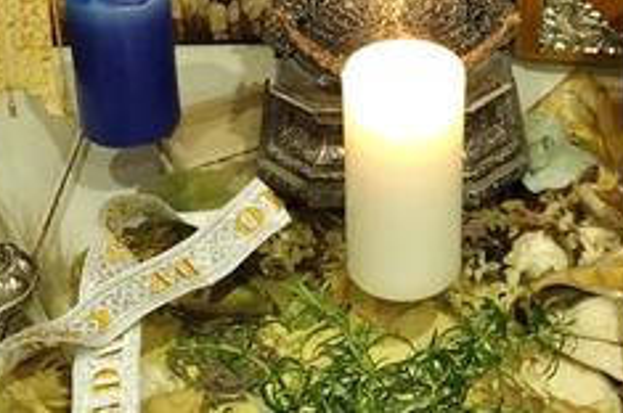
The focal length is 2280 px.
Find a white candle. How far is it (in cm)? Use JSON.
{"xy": [404, 168], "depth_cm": 112.8}
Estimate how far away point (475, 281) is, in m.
1.187
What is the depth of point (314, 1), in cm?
123.9
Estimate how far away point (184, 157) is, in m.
1.287
